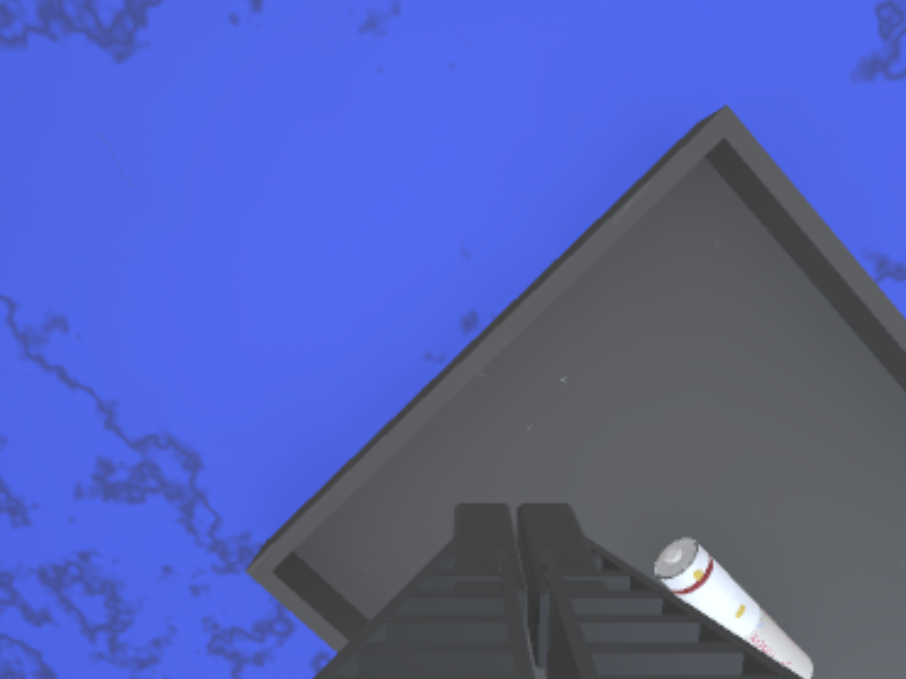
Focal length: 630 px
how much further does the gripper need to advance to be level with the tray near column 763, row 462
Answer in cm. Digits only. 5.8
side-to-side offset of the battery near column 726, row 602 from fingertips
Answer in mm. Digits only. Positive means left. -61
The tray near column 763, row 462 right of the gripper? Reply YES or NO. YES.
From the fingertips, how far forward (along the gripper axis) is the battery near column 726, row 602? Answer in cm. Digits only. 4.3
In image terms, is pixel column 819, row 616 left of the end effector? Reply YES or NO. NO.
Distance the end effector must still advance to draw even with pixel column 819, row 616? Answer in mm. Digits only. 57
